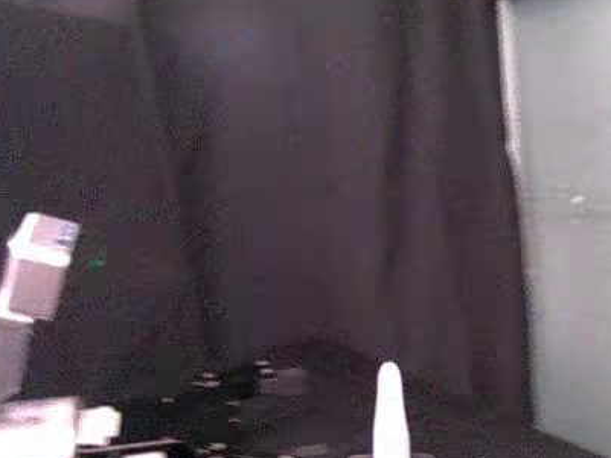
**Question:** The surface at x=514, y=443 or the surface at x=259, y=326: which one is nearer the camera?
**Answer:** surface at x=514, y=443

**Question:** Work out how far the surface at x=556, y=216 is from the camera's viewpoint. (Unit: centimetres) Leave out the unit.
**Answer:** 84.2

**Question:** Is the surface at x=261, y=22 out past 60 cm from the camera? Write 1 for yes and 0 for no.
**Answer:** 1

